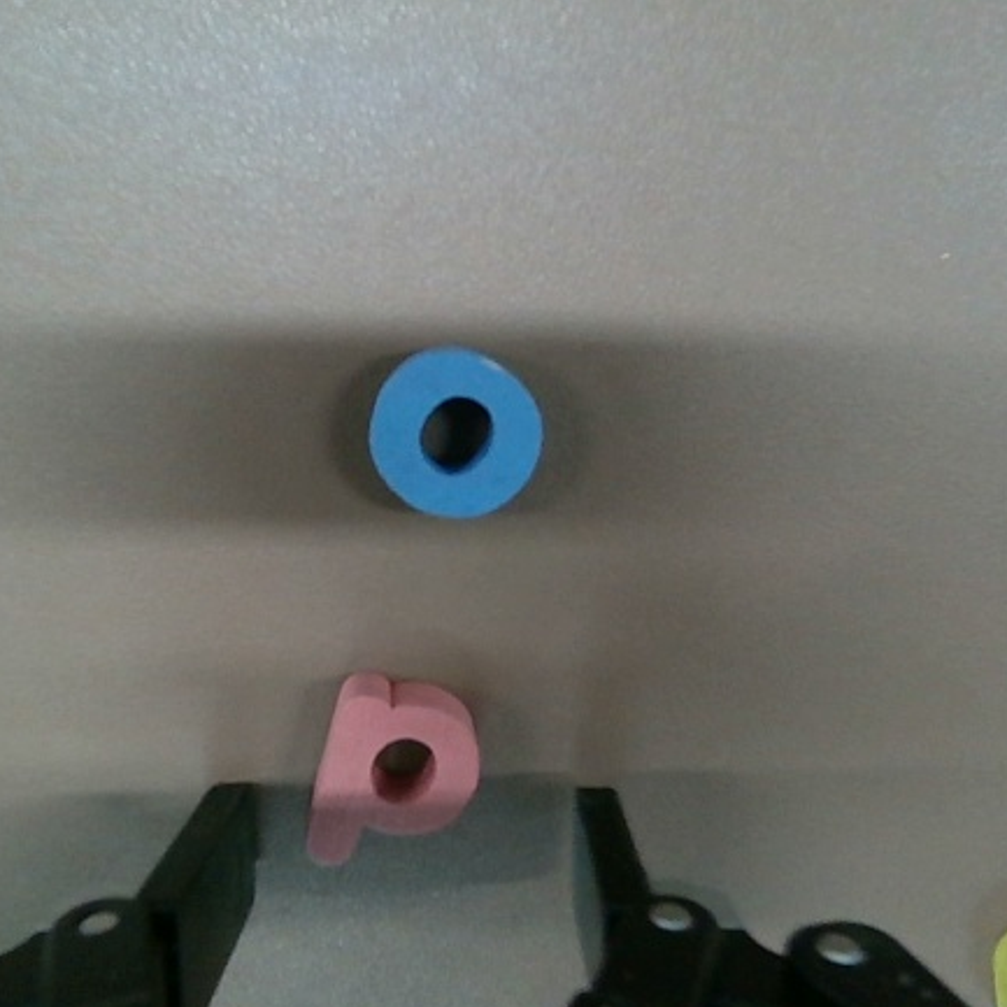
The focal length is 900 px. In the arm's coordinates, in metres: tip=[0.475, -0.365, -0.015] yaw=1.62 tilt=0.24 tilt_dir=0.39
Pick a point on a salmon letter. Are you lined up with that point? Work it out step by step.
Salmon letter: at (394, 763)
Going straight down, the gripper lands at: (411, 832)
Gap right in the picture ≈ -0.002 m
Gap up in the picture ≈ 0.017 m
Picture right, in the arm's axes = (cos(yaw), sin(yaw)) = (cos(1.62), sin(1.62)) = (-0.049, 0.999)
Picture up, in the arm's axes = (-sin(yaw), cos(yaw)) = (-0.999, -0.049)
Move = gap right × picture right + gap up × picture up = -0.002 × (-0.049, 0.999) + 0.017 × (-0.999, -0.049) = (-0.017, -0.003) m
Goal = tip + move = (0.475, -0.365) + (-0.017, -0.003) = (0.458, -0.368) m
Distance to move = √((-0.017)² + (-0.003)²) = 0.017 m
Lined up (within 0.02 m)? 0.017 < 0.02, so yes
